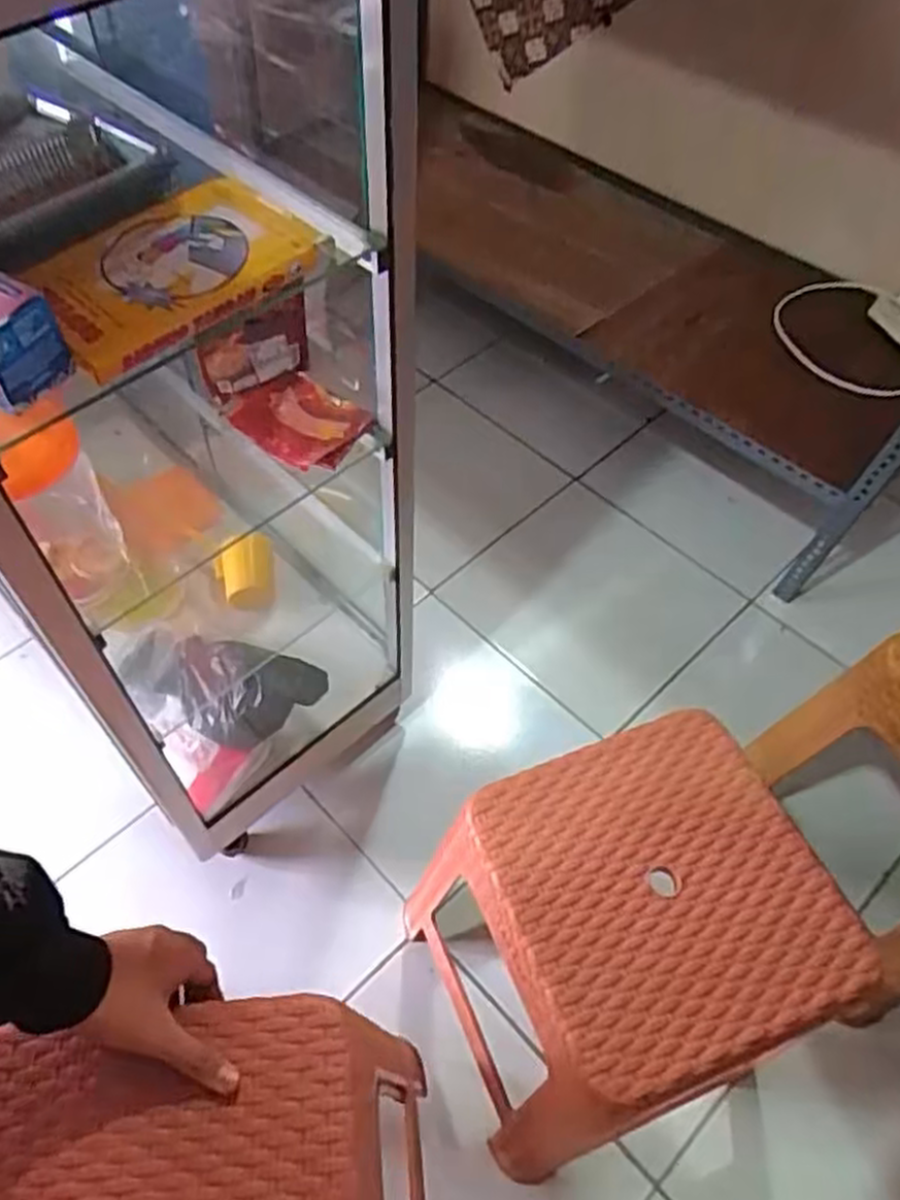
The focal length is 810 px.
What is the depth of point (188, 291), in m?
0.575
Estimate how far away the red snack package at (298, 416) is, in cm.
79.6
